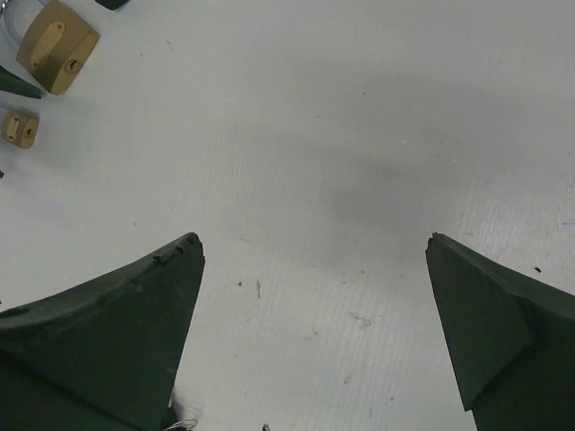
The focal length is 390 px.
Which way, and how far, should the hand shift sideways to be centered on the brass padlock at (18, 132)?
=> Left: 0.27 metres
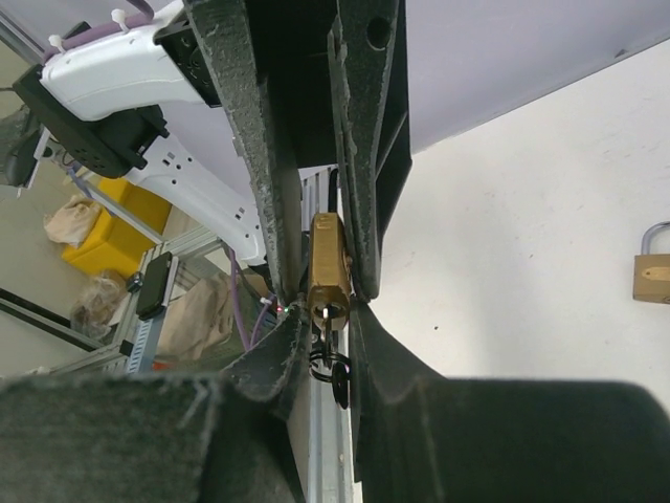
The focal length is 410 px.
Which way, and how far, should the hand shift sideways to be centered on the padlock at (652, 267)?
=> Right: 0.33 metres
